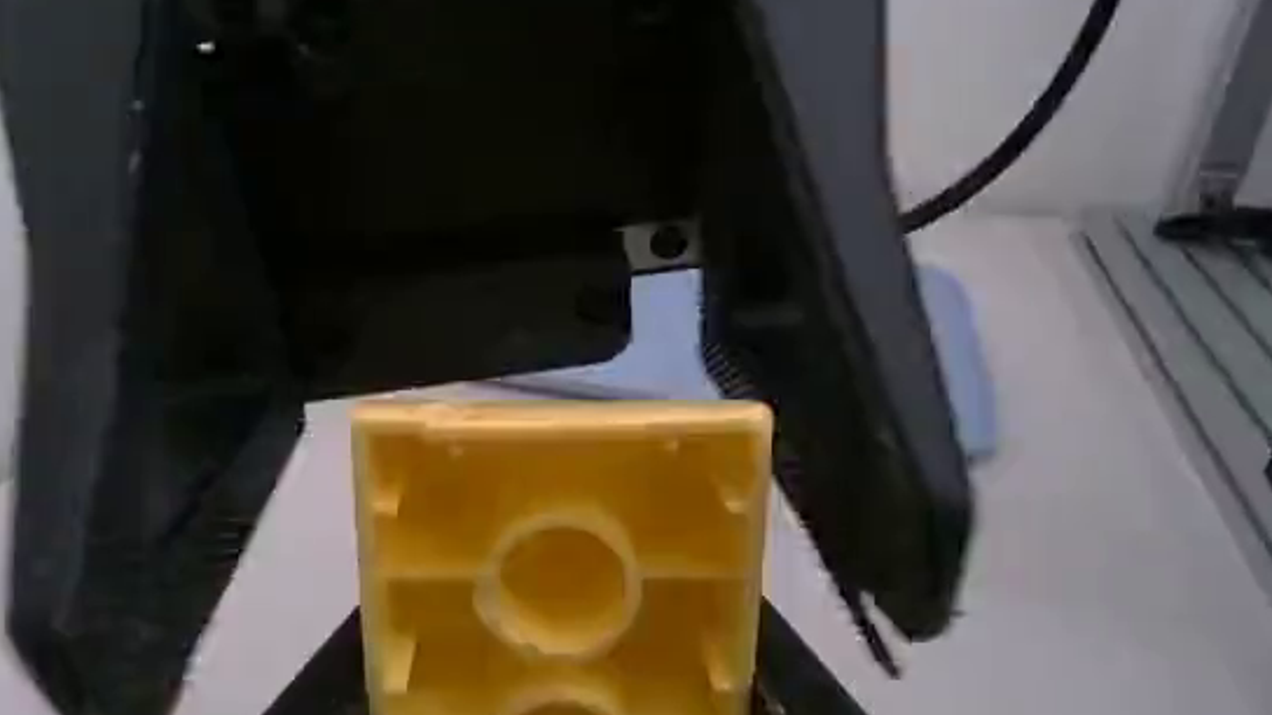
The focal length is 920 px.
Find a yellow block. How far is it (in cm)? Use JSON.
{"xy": [562, 552], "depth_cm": 7.1}
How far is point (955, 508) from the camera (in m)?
0.064
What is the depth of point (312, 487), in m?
0.517
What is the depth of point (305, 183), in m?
0.125
